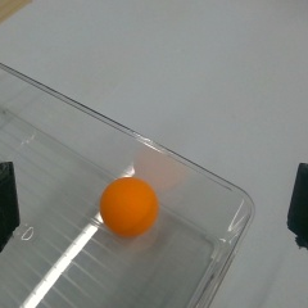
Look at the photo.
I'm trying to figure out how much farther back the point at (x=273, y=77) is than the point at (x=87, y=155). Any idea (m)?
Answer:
Around 0.042 m deeper.
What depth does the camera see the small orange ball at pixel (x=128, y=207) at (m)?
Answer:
I'd estimate 0.181 m.
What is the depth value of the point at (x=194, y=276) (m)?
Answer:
Roughly 0.195 m from the viewpoint.
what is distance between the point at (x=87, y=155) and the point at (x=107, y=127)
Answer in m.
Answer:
Just about 0.084 m.
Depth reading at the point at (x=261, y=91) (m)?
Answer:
Somewhere near 0.283 m.
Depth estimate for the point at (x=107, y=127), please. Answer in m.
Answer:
The point at (x=107, y=127) sits about 0.173 m away.
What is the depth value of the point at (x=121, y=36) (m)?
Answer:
Depth: 0.340 m.
